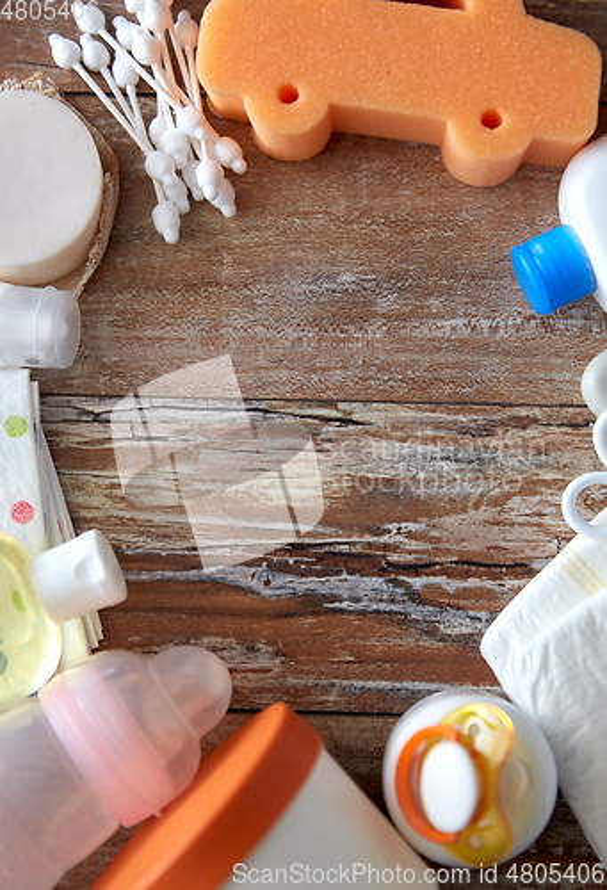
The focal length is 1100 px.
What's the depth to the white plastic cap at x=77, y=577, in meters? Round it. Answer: 0.37
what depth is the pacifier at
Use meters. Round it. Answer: 0.35
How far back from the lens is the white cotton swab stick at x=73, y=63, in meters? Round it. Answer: 0.44
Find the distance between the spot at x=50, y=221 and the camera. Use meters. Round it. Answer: 0.42
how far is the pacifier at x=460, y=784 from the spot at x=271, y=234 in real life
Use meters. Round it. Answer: 0.22
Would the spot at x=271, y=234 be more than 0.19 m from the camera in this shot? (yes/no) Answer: Yes
